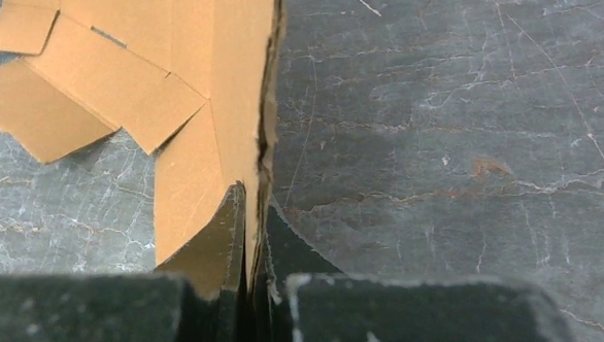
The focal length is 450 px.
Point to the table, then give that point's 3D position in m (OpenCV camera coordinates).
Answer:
(490, 49), at (0.116, -0.076, 0.287)

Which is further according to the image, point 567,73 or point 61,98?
point 61,98

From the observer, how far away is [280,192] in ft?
0.91

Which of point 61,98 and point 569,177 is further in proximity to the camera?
point 61,98

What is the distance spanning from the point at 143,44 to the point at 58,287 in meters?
0.35

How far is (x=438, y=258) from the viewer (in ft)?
0.79

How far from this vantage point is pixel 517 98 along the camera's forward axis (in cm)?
26.9

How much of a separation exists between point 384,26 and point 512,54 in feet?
0.27

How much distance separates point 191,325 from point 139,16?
346mm

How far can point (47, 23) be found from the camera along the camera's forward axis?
0.38 m

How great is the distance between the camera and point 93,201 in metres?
0.31

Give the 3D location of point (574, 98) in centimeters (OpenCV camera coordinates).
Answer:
(15.1, -4.1, 26.2)

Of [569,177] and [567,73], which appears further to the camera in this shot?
[567,73]

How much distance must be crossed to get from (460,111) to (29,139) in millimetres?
304

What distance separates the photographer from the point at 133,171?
0.31 metres

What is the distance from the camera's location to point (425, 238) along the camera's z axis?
247 mm

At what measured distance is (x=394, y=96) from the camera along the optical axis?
28.9 cm

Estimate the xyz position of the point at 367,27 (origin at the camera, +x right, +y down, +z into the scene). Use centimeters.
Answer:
(4.6, -10.3, 31.8)
